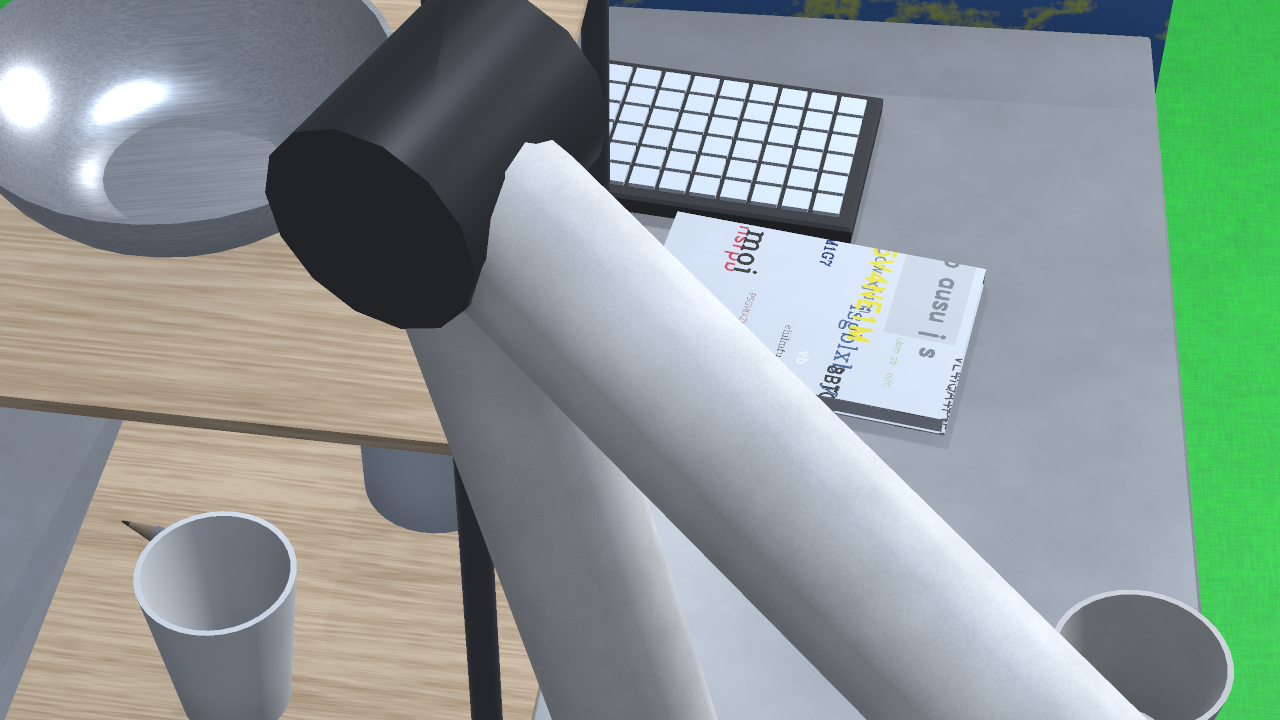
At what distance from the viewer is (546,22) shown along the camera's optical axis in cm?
79.0

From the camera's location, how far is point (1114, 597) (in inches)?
48.68

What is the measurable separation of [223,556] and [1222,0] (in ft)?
5.821

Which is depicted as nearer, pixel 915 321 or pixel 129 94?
pixel 129 94

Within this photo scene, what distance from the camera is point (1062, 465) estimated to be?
1.401 metres

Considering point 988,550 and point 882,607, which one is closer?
point 882,607

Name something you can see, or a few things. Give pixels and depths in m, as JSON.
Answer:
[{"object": "cup", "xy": [220, 593], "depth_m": 1.266}, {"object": "book", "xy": [843, 315], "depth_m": 1.467}]

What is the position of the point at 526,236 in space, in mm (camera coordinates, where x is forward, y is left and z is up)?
(757, 34, 37)

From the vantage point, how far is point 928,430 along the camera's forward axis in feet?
4.652

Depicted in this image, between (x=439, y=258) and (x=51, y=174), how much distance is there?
1.241ft

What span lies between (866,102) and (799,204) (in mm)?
109

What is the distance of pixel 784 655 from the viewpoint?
4.283ft

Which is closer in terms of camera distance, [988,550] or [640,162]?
[988,550]

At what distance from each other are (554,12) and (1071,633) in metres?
0.392

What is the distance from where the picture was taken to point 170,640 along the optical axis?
47.07 inches

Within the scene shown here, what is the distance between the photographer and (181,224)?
994 mm

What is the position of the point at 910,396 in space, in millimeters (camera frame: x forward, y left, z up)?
(1421, -152, -21)

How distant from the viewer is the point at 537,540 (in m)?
0.855
